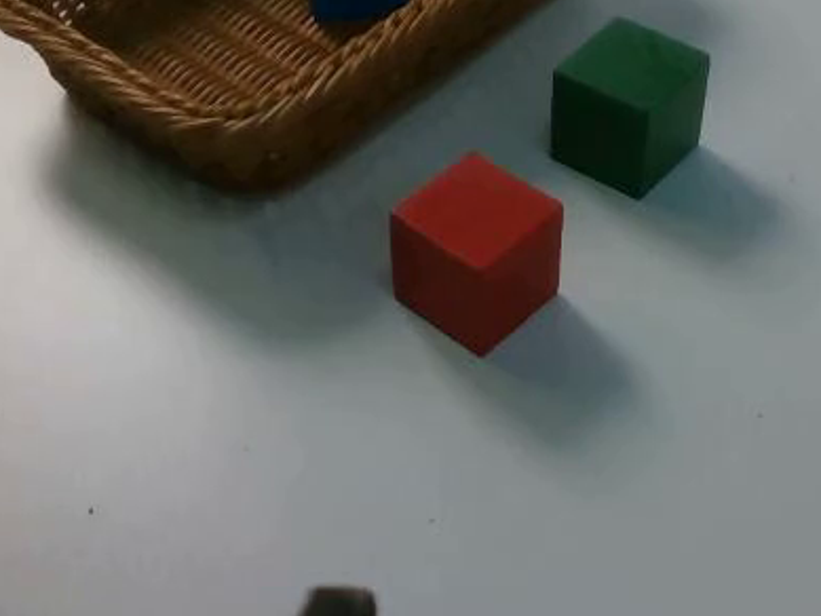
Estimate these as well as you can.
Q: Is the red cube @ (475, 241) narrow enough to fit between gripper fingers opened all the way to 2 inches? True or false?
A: False.
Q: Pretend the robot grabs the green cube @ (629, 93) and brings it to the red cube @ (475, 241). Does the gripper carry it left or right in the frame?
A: Left.
